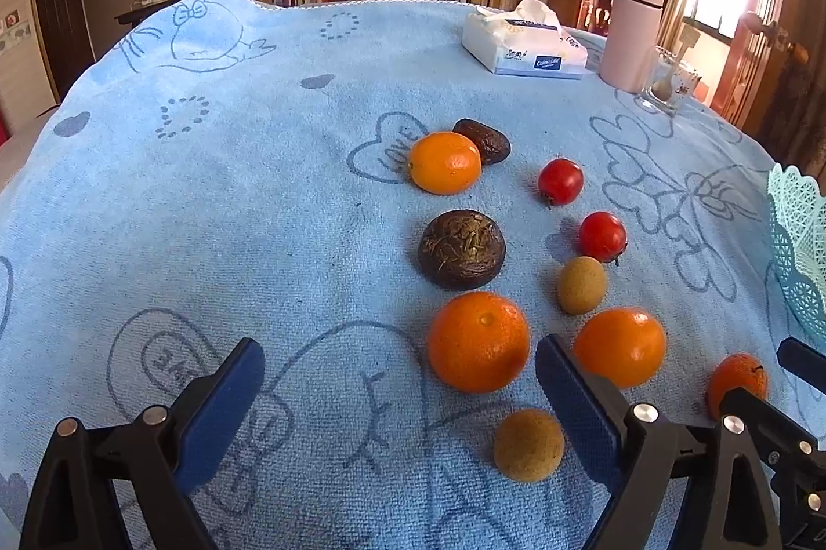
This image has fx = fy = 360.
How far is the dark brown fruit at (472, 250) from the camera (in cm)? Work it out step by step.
Actual span ≈ 4.0 cm
Edge pixels: (418, 250), (505, 250)
Span in pixels = 505 − 418 = 87 px
Distance = focal length × actual span ÷ span in pixels = 360 × 4.0 ÷ 87 = 16.6 cm
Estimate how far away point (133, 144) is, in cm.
21.0
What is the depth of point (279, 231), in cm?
17.9
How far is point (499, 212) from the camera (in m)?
0.198
